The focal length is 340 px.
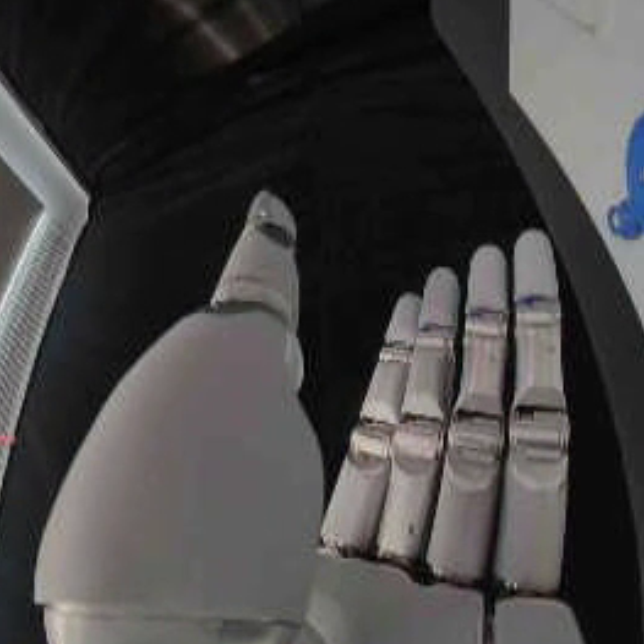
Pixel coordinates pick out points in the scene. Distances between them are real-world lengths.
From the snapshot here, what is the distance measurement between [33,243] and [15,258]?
10.8 centimetres

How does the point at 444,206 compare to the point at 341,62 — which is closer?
the point at 444,206

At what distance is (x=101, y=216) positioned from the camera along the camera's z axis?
145.3 centimetres

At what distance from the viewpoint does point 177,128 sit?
4.623ft

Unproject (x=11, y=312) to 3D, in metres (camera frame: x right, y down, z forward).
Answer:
(-1.339, -0.071, 1.047)

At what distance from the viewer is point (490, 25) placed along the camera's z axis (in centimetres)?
31.6

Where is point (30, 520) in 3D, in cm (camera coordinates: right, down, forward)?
(-104.9, 54.6, 81.0)

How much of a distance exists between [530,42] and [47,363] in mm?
1657

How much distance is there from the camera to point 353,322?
2.588 feet

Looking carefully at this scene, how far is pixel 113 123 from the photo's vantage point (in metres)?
1.301

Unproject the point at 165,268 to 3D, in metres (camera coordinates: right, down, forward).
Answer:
(-0.555, -0.162, 1.095)

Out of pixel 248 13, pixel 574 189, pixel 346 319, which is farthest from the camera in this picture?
pixel 248 13

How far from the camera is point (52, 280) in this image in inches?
49.92

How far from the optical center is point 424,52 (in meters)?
1.178

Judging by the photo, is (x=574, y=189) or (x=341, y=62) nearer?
(x=574, y=189)

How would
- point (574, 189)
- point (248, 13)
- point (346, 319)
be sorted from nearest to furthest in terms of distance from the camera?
point (574, 189)
point (346, 319)
point (248, 13)

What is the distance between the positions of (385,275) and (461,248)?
202 mm

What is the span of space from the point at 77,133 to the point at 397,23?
59.82 inches

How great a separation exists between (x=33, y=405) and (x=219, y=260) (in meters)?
0.977

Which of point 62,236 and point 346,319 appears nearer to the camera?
point 346,319

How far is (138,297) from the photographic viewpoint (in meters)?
1.074

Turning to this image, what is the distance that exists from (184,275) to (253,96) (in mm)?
754

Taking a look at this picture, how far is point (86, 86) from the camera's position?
3.693 ft
